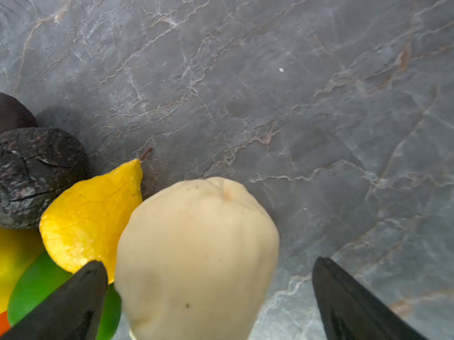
From the hand camera, give the beige fruit located at (190, 228)'s vertical offset from the gripper centerline.

30 millimetres up.

The beige fruit located at (190, 228) sideways from the fingers: how far?

5 millimetres to the left.

